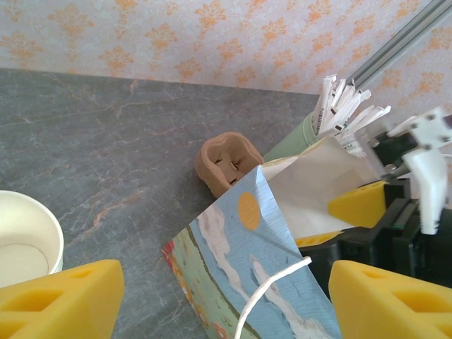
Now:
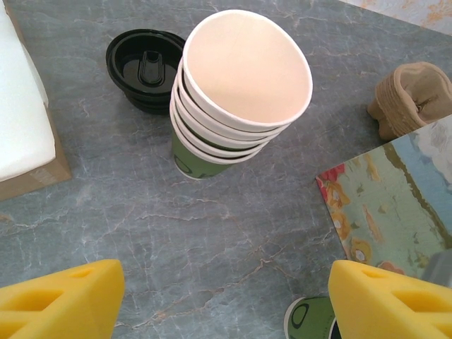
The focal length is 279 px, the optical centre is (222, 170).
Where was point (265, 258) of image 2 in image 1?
out of view
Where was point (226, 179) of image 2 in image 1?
hidden
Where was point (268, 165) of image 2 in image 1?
hidden
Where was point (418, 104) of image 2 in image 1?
[235, 163]
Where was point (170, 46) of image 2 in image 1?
out of view
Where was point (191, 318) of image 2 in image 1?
out of view
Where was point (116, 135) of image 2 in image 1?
out of view
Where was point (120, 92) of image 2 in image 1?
out of view
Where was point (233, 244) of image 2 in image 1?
out of view
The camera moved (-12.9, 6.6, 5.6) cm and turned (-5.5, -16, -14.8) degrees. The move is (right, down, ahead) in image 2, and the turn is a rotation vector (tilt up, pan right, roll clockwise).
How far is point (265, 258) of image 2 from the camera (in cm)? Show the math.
Same point in image 1: out of view, so can't triangulate
Depth by eye ≈ 32.3 cm
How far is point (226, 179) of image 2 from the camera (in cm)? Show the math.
Same point in image 1: hidden, so can't triangulate
Depth by eye ≈ 33.8 cm
